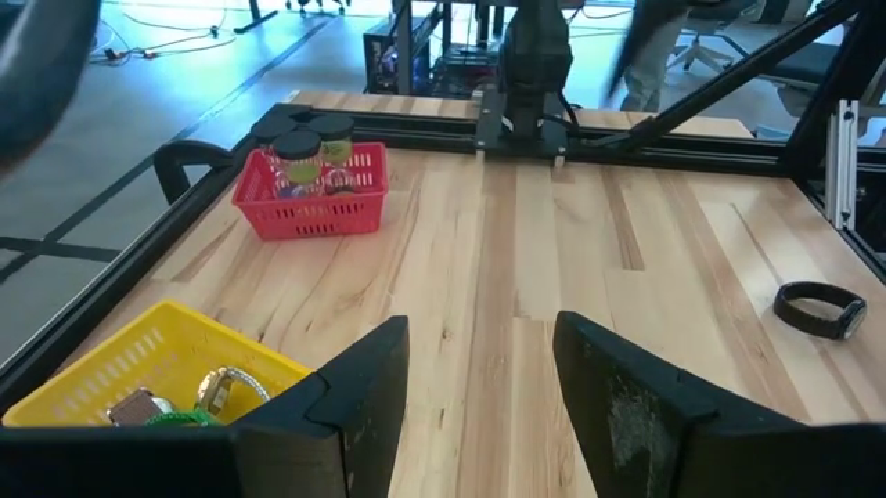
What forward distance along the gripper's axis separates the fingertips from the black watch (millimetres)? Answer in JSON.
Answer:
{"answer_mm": 231}
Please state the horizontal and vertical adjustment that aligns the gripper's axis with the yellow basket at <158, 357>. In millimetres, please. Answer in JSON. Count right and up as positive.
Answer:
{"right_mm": -227, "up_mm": -133}
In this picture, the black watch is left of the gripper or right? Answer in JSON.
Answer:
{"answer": "right"}
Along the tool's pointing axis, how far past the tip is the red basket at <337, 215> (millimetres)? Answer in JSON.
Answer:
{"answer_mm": 349}
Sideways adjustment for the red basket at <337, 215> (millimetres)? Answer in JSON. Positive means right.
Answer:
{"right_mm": -123}
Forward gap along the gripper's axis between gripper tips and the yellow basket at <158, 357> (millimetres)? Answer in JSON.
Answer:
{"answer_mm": 191}
